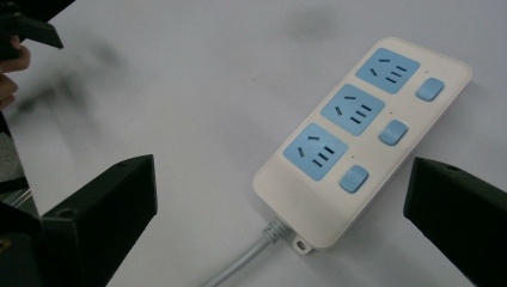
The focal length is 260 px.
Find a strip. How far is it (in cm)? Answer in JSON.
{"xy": [359, 138], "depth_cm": 17.8}
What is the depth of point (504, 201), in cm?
6.3
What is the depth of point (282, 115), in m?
0.236
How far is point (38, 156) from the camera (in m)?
0.313
